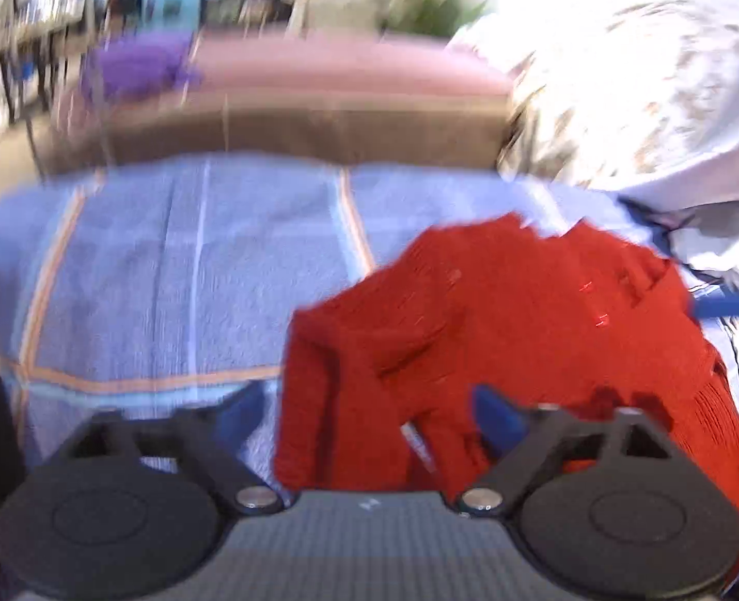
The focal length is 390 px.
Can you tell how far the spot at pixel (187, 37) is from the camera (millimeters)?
Depth: 814 mm.
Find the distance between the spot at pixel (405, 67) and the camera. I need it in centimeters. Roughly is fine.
Roughly 86 cm from the viewpoint.
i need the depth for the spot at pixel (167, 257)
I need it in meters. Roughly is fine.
It's 0.31 m away.
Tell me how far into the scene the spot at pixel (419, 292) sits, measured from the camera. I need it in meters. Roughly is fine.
Close to 0.32 m.
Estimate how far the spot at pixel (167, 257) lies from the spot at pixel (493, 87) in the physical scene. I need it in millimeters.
Around 974 mm.
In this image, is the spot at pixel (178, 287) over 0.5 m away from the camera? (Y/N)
N
